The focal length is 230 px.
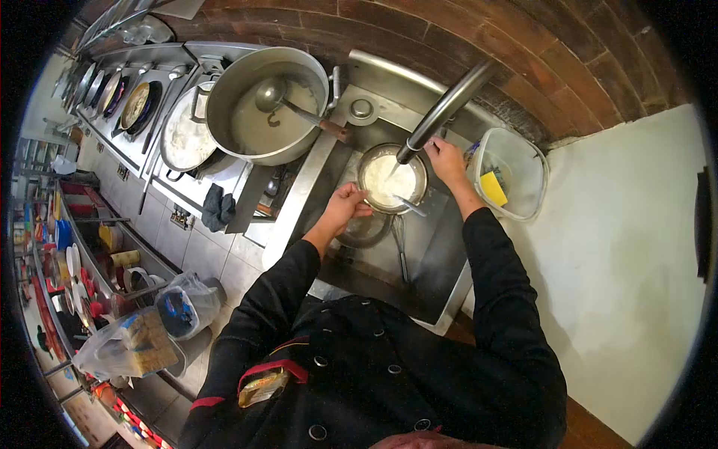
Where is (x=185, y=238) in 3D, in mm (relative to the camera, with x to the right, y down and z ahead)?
(-1374, 103, 1409)

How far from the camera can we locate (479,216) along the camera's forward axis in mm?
416

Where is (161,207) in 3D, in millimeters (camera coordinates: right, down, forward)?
(-1643, -147, 1354)

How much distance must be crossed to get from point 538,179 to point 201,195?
1110 mm

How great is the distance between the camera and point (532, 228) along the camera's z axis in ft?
1.57

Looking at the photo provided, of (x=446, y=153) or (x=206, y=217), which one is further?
(x=206, y=217)

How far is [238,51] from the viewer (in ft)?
1.95

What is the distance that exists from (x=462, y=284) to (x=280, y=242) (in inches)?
22.14

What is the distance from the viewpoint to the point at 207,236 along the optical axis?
1434 millimetres

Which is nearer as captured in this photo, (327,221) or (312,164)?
(327,221)

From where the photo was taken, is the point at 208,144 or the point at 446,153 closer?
the point at 446,153

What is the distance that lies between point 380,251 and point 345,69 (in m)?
0.74

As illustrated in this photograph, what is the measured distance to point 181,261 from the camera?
1.40m

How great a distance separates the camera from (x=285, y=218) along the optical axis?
632 mm

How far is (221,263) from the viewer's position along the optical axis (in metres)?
1.44

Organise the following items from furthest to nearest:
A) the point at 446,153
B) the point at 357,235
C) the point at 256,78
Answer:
the point at 357,235
the point at 256,78
the point at 446,153

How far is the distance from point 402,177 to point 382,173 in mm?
54

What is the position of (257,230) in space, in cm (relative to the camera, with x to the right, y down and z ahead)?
(-74.8, 4.0, 153.3)

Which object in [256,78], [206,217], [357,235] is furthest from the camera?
[357,235]

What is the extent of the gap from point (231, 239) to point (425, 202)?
1.33 m

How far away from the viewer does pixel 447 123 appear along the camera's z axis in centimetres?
56.2

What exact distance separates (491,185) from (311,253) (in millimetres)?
519

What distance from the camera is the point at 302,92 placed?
2.113 feet
